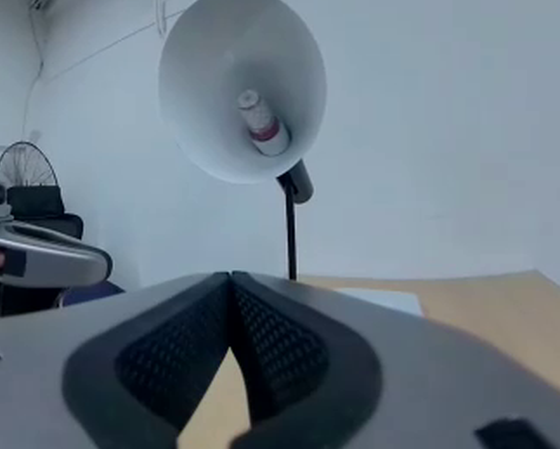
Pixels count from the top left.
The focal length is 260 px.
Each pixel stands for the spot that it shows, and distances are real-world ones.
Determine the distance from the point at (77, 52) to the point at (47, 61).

2.2 ft

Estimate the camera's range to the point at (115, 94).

4.5 ft

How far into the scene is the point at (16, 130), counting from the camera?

5.5 ft

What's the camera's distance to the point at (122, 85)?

4.4 ft

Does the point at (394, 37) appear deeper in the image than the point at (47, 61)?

no

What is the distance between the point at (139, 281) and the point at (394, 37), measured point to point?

6.1 ft

